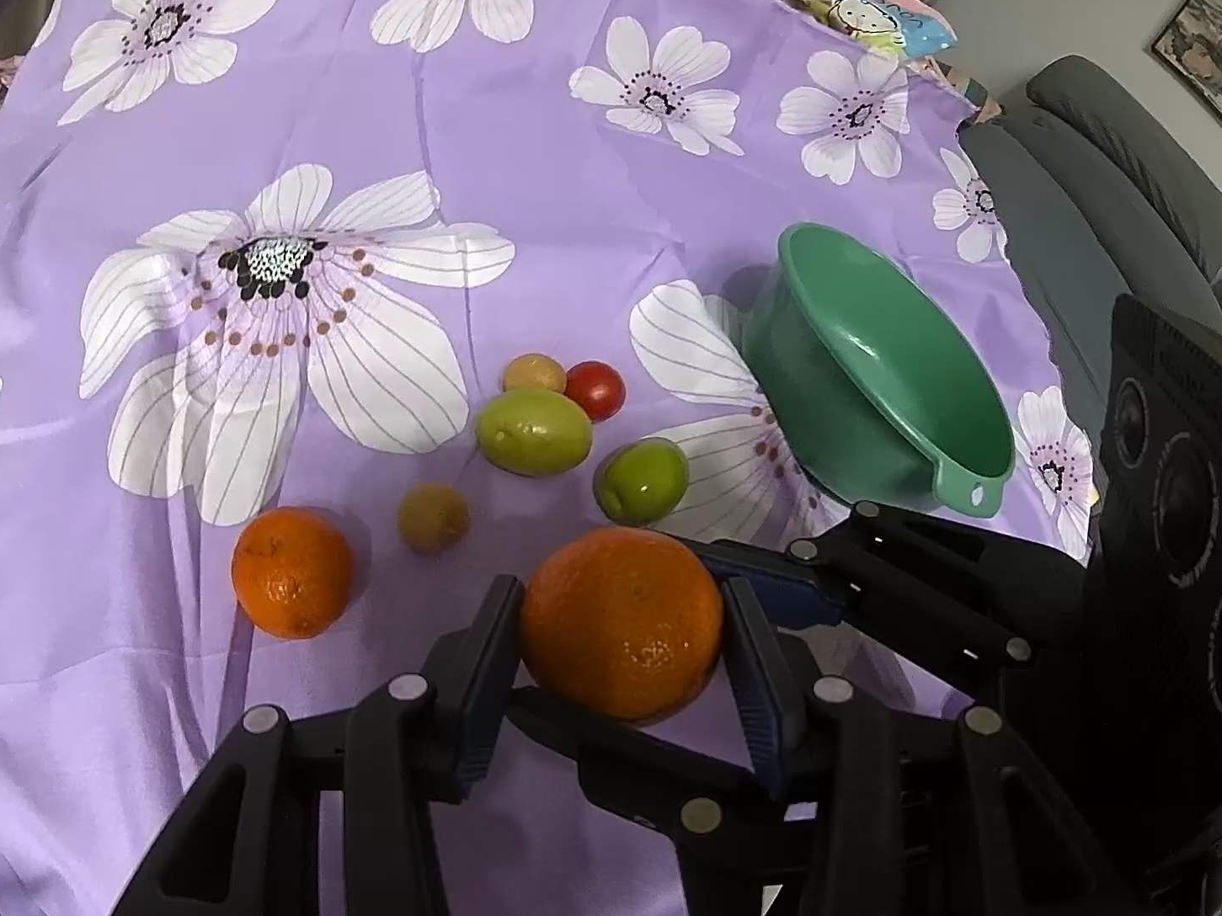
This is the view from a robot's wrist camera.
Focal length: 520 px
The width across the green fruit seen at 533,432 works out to 5 centimetres.
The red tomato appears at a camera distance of 23 centimetres.
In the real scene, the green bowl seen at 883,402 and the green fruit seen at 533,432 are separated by 15 centimetres, point to point.
